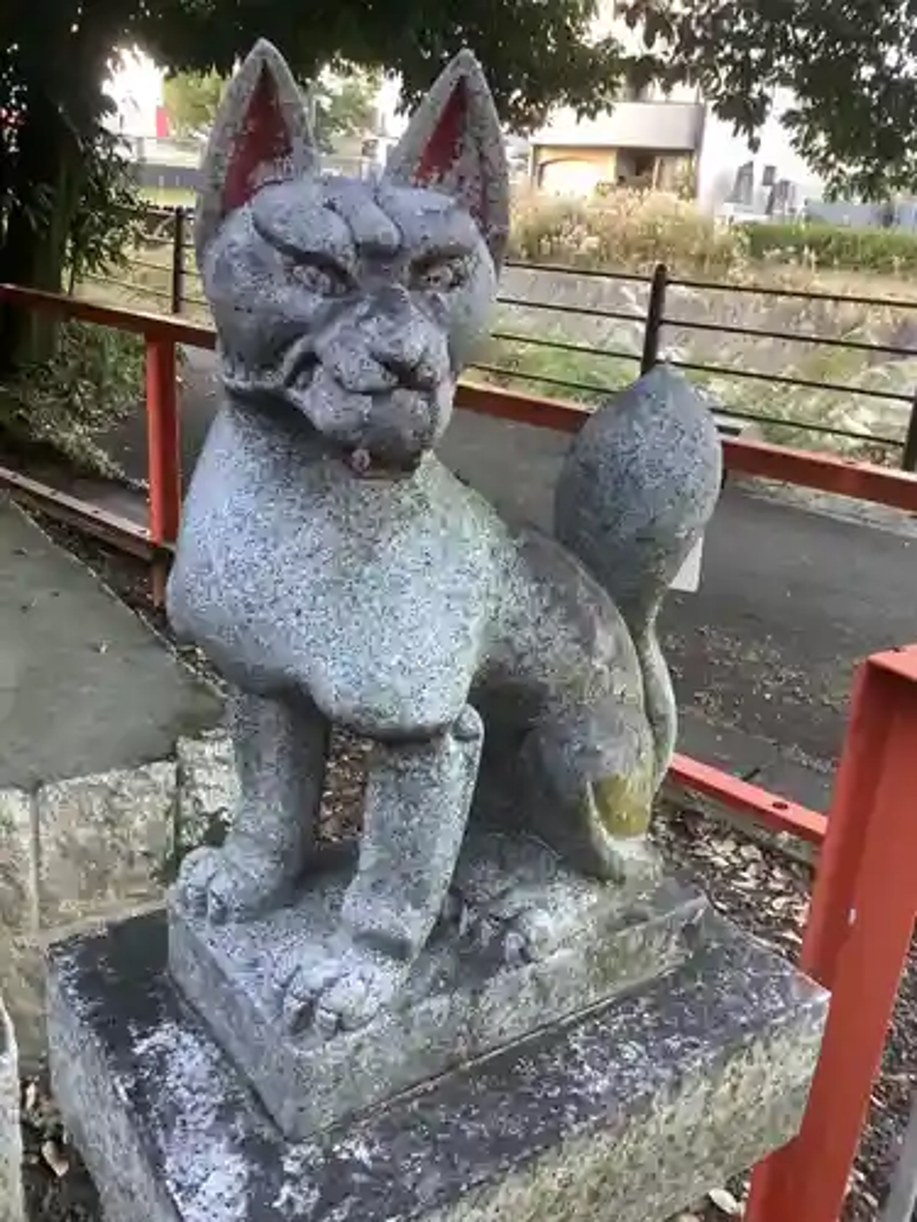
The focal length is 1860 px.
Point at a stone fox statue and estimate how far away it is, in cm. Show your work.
Pixel: (412, 541)
Opposite edges: (272, 50), (507, 951)
Span in the image = sqrt((507 - 272)^2 + (951 - 50)^2) = 931 px
Physical span ≈ 51.7 cm
Distance = focal length * physical span / span in the image = 1860 * 51.7 / 931 = 103.3 cm
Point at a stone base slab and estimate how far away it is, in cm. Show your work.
Pixel: (438, 986)
Opposite edges: (209, 1025), (703, 907)
Span in the image = sqrt((703 - 209)^2 + (1025 - 907)^2) = 508 px
Physical span ≈ 31.1 cm
Distance = focal length * physical span / span in the image = 1860 * 31.1 / 508 = 113.9 cm
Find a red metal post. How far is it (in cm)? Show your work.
Pixel: (162, 455)
Opposite edges: (162, 340), (162, 602)
Span in the image = 602 - 340 = 262 px
Physical span ≈ 38.1 cm
Distance = focal length * physical span / span in the image = 1860 * 38.1 / 262 = 270.5 cm
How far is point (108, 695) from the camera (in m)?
1.932
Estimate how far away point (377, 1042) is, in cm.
108.2
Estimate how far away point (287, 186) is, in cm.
98.0
